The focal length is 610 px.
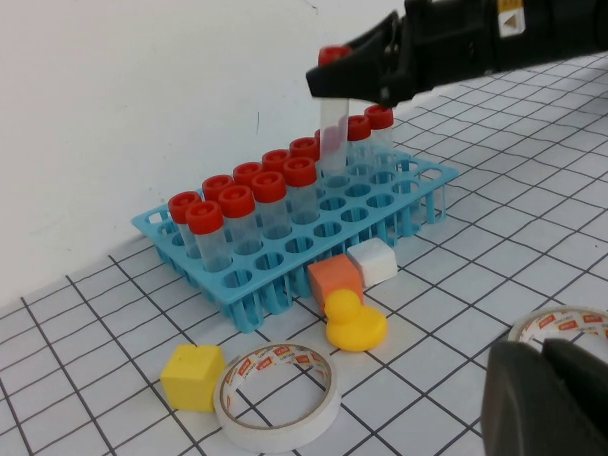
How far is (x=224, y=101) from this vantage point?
67.0 centimetres

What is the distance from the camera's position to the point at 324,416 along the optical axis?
0.409 meters

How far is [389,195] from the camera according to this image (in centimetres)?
57.8

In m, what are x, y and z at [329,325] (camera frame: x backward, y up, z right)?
(-0.480, -0.077, 0.020)

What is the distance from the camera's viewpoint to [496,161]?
722 millimetres

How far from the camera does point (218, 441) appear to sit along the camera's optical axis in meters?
0.417

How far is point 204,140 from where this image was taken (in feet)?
2.206

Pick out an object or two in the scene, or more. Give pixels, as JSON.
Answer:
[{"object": "tube", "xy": [334, 134]}]

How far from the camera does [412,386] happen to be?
437 millimetres

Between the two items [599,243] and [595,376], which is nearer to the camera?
[595,376]

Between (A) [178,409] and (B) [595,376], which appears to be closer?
(B) [595,376]

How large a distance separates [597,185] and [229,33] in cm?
41.8

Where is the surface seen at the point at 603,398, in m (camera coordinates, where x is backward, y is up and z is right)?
(-0.090, -0.025, 0.044)

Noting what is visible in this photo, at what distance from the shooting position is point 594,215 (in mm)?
594

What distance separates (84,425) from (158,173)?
287mm

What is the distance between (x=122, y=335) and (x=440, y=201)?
1.149 ft

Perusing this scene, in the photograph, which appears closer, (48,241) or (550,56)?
(550,56)

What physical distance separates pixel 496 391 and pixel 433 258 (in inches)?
18.46
